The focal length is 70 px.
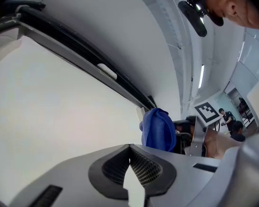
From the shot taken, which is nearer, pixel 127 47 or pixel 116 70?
pixel 116 70

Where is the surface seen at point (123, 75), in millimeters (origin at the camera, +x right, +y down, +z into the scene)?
(-21, -108, 273)

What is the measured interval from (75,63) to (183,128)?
1.317 feet

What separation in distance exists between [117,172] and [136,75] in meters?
0.454

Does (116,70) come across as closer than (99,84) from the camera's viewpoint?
Yes

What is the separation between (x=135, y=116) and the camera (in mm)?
443

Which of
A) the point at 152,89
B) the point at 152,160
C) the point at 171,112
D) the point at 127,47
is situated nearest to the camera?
the point at 152,160

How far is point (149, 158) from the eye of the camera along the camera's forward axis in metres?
0.061

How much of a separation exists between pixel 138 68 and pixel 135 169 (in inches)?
17.13

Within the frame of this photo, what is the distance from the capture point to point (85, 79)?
0.803 ft

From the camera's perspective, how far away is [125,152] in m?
0.084

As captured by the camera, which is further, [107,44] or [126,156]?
[107,44]

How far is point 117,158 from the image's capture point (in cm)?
7.0

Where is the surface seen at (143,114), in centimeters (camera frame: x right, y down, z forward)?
(10.6, 7.9, 53.2)

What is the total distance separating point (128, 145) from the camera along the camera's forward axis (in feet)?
0.307

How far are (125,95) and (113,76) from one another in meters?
0.199

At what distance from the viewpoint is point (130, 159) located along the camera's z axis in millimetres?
90

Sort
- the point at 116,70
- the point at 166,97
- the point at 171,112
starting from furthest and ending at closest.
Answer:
the point at 171,112 > the point at 166,97 > the point at 116,70

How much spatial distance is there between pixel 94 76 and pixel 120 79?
0.383 ft

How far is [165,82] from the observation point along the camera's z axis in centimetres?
50.6

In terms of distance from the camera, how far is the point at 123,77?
27.4 centimetres

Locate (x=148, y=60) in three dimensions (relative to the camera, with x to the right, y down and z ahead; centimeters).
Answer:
(10.2, -23.5, 35.8)

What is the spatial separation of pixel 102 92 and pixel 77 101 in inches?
4.54
